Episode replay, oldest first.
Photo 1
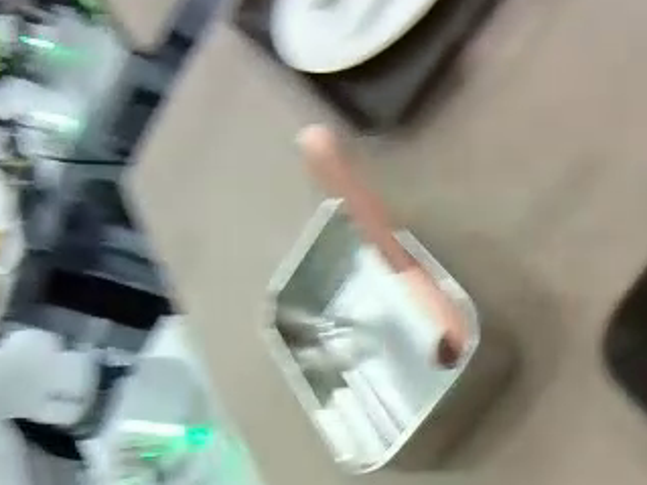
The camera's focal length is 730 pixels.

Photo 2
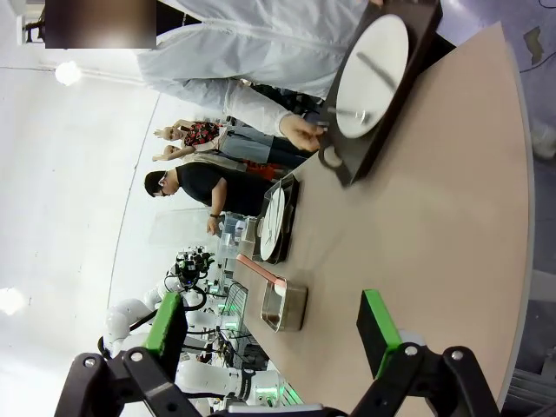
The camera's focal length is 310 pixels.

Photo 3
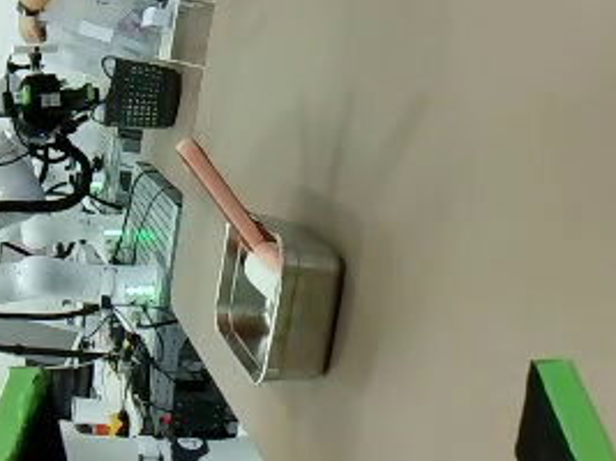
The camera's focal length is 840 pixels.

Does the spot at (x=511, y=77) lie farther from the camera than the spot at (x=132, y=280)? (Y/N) N.
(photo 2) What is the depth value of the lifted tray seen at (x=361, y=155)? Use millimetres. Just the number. 546
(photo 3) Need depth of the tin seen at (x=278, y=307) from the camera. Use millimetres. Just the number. 632
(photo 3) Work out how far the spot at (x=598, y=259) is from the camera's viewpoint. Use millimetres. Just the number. 382
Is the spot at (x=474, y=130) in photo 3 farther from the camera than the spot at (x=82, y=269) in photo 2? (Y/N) N.
